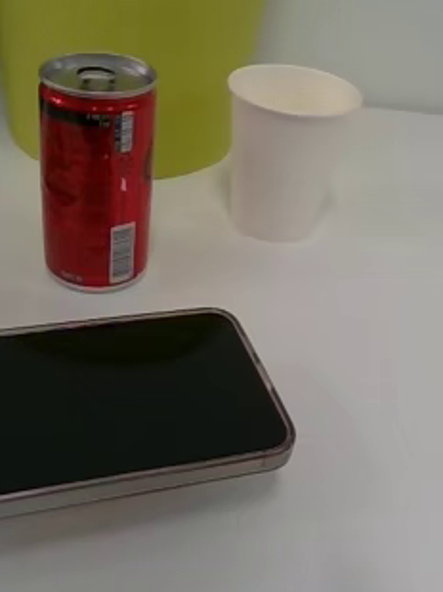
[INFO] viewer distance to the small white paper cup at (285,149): 0.388 meters
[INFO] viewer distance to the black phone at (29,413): 0.252 meters
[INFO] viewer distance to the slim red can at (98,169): 0.328 meters
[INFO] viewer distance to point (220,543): 0.264 meters
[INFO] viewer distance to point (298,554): 0.264 meters
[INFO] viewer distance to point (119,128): 0.319 meters
